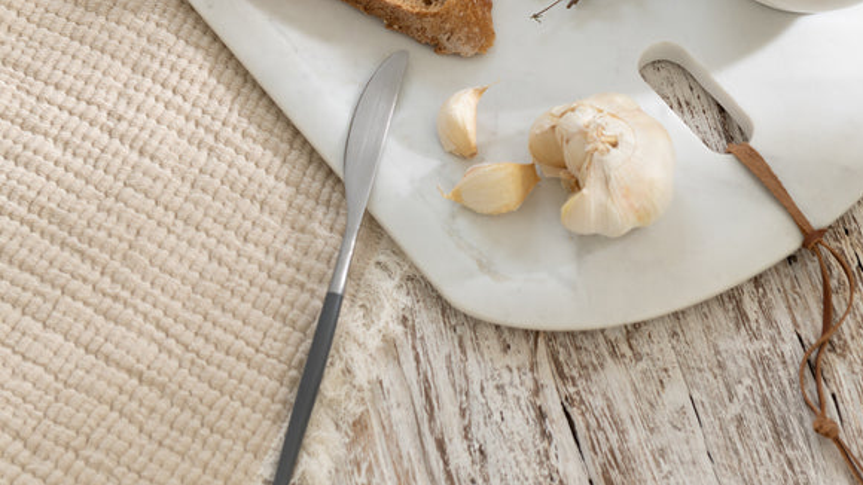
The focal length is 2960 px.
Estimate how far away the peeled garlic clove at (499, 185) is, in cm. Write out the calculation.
Edges: (450, 191), (535, 186)
Real size ~ 3.6 cm
Size in the image = sqrt((535 - 450)**2 + (191 - 186)**2) = 85 px
Distance = focal length * real size / size in the image = 2960 * 3.6 / 85 = 125.4 cm
